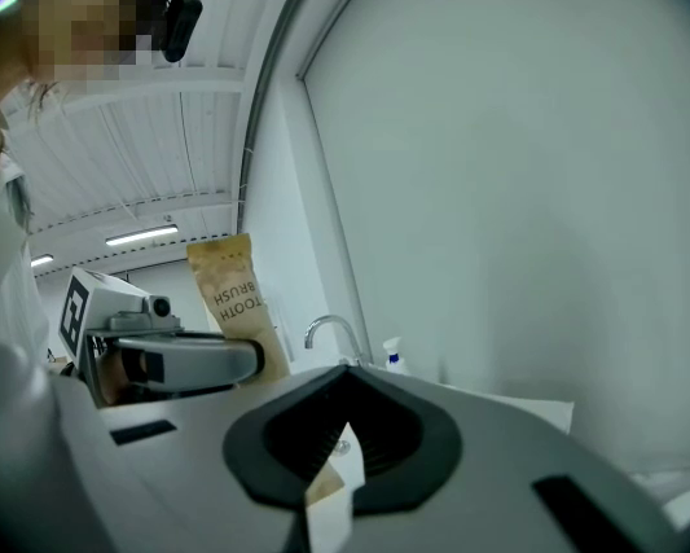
lens-to-point at (411, 352) distance = 0.66 m
depth difference (the point at (281, 306) farther than the point at (350, 248)) = 0.72 m
the packet located at (238, 302) vs the point at (222, 176) farther = The point at (222, 176)
more distant: the point at (280, 290) or the point at (390, 267) = The point at (280, 290)
the point at (442, 255) distance to camera = 0.50 m
